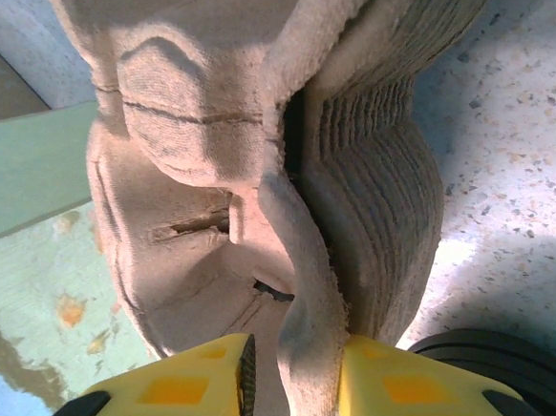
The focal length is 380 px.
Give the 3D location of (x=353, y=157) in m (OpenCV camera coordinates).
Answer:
(0.018, -0.012, 0.086)

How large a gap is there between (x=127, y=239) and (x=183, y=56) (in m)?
0.07

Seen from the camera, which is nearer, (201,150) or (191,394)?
(191,394)

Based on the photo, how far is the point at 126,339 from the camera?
239 millimetres

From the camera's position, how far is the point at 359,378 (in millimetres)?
66

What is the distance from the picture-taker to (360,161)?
0.09 meters

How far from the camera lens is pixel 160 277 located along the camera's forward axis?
136 mm

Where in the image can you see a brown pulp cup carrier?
(267,152)

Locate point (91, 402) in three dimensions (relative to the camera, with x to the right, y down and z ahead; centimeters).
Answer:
(-3.0, 3.1, 6.0)

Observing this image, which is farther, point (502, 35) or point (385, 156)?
point (502, 35)

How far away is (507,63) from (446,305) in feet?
0.36

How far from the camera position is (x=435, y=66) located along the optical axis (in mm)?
140

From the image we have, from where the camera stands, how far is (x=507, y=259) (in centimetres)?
15.1

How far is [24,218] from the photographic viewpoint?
16.4cm

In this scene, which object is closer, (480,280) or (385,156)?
(385,156)

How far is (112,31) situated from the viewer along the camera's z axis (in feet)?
0.34

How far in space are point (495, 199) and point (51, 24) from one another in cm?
34.0

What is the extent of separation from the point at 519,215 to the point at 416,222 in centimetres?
7.0
